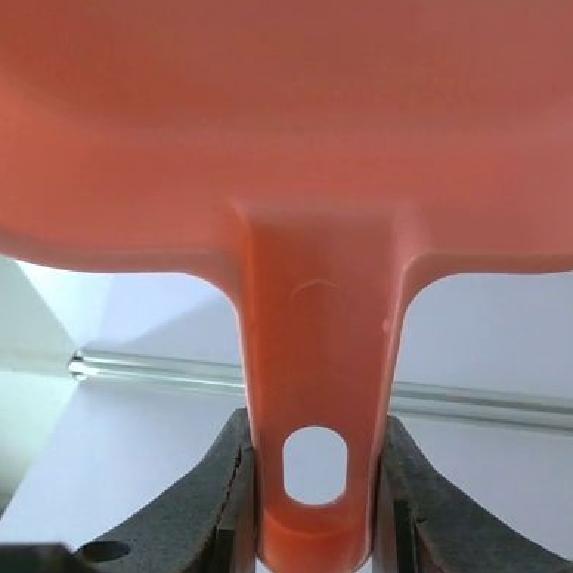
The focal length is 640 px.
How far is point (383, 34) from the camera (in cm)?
10.1
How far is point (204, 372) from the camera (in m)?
0.80
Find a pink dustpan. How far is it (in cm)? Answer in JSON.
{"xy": [322, 145], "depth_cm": 10.7}
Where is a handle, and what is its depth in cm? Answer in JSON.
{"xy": [322, 293], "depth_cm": 9.8}
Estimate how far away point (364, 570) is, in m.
0.65
